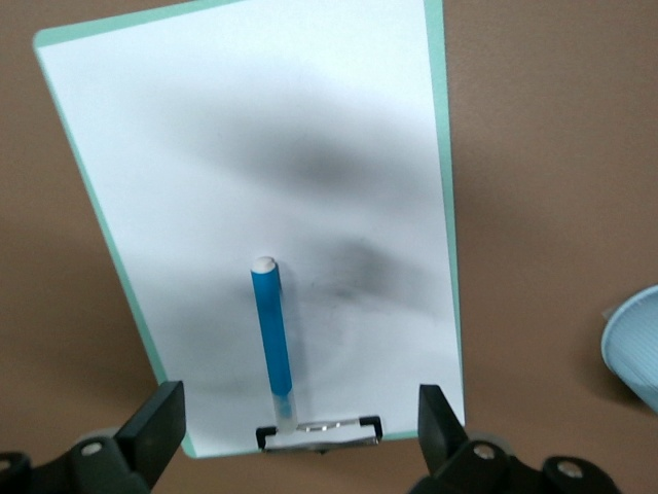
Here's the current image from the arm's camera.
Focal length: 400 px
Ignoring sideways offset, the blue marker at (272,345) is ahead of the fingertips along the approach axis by 10 cm.
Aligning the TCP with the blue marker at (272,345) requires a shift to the left.
